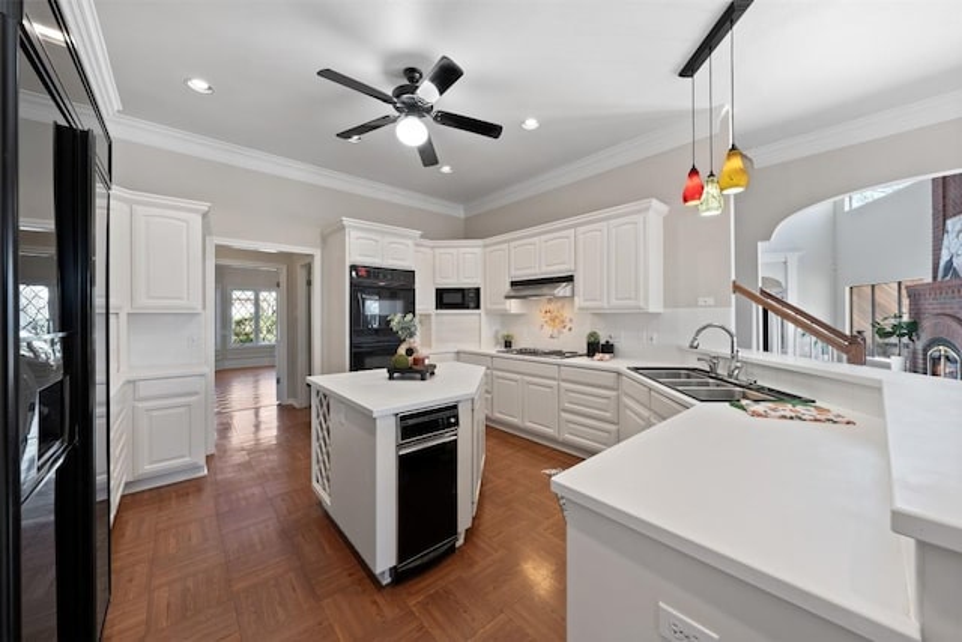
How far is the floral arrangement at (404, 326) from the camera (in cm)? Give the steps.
Edge pixels: (389, 324), (420, 324)
Actual span ≈ 20.5 cm
Apparent span = 420 − 389 = 31 px
Focal length ≈ 350 px
Depth = focal length × actual span / apparent span = 350 × 20.5 / 31 = 231.5 cm
